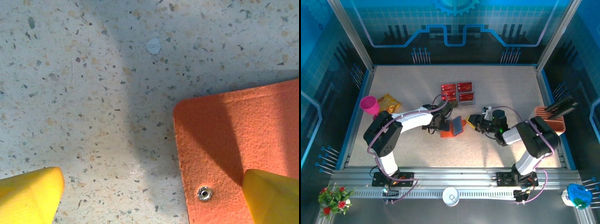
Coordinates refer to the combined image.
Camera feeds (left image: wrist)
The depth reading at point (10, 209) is 0.061 metres.
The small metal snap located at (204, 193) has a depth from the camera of 0.103 metres.
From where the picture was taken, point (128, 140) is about 0.103 metres away.
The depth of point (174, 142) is 0.102 metres.
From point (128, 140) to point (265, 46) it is 0.085 metres.
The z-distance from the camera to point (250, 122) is 0.093 metres.
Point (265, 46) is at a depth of 0.088 metres.
